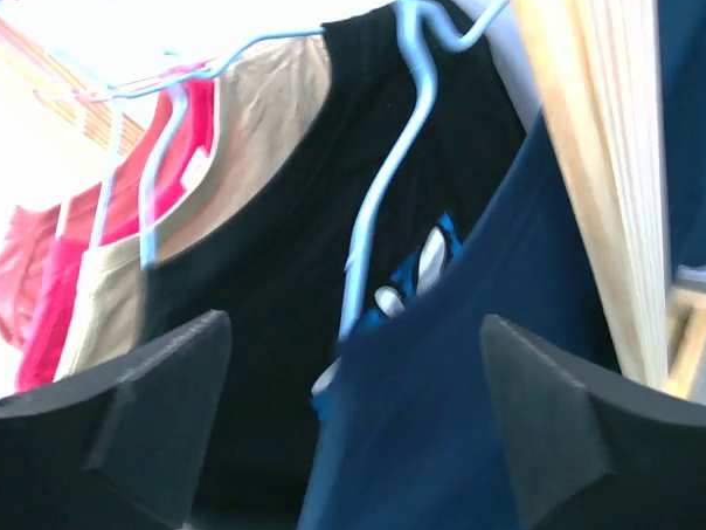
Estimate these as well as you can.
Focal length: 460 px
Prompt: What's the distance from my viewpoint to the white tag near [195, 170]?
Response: Roughly 348 mm

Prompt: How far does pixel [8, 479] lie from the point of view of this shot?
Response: Roughly 59 mm

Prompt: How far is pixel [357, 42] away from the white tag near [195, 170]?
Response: Roughly 153 mm

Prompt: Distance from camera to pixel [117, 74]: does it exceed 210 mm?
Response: Yes

